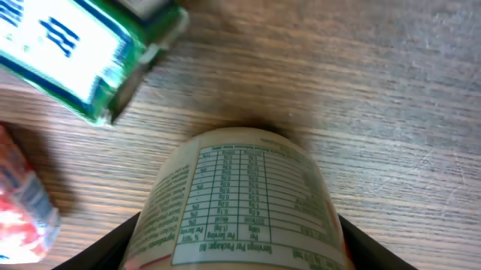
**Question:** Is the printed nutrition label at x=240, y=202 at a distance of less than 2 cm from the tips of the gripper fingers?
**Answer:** No

